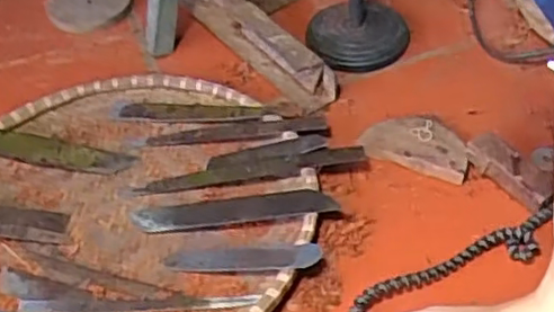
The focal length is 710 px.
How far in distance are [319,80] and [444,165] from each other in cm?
15.6

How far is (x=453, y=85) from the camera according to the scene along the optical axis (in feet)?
2.265

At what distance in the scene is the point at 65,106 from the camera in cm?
71.4

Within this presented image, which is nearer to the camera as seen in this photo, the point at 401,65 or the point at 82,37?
the point at 401,65

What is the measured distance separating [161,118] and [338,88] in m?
0.180

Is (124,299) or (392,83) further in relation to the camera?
(392,83)

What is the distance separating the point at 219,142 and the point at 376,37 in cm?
20.2

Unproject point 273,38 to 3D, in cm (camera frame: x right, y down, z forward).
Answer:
(-0.4, -11.8, 71.1)

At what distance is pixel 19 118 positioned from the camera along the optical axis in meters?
0.700

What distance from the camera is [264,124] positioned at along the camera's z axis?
664 millimetres

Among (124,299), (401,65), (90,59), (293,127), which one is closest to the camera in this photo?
(124,299)

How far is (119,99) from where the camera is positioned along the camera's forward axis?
0.727 meters

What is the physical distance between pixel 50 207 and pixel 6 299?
0.316ft

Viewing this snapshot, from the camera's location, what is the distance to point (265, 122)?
0.665 meters

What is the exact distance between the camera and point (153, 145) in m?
0.678

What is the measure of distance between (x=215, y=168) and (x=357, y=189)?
128mm

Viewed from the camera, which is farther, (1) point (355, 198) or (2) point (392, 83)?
(2) point (392, 83)

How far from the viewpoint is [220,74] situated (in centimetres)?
76.5

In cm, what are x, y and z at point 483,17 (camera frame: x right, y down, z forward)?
(22.9, -15.4, 77.3)

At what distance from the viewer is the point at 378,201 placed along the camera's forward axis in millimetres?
605

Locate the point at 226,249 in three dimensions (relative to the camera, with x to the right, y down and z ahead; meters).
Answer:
(-0.040, 0.075, 0.579)

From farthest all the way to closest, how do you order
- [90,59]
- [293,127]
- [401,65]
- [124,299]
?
[90,59] → [401,65] → [293,127] → [124,299]

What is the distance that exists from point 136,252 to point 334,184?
7.03 inches
